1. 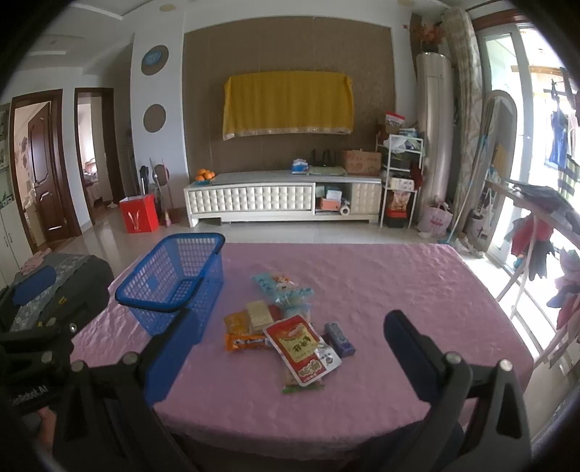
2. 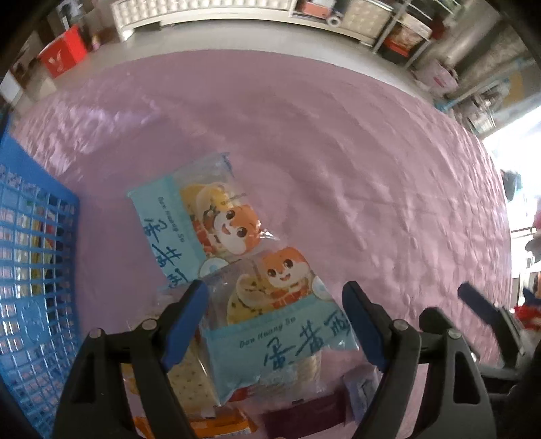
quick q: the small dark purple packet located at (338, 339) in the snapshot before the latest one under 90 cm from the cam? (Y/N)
Y.
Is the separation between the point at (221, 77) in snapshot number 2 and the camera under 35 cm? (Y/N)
Y.
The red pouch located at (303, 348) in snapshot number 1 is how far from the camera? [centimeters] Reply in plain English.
Relative to the camera, the red pouch located at (303, 348) in snapshot number 1 sits at a depth of 35.0 cm.
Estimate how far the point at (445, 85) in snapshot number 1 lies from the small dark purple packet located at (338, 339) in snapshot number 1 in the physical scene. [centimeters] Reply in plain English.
The point at (445, 85) in snapshot number 1 lies at a distance from the small dark purple packet located at (338, 339) in snapshot number 1 of about 210.0 cm.
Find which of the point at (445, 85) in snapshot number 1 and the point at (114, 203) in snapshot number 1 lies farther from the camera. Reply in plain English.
Checking the point at (445, 85) in snapshot number 1 against the point at (114, 203) in snapshot number 1, the farther from the camera turns out to be the point at (114, 203) in snapshot number 1.
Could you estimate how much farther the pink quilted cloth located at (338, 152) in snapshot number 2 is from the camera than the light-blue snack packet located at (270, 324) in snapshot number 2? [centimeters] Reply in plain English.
Relative to the camera, the pink quilted cloth located at (338, 152) in snapshot number 2 is deeper than the light-blue snack packet located at (270, 324) in snapshot number 2 by 7.8 cm.
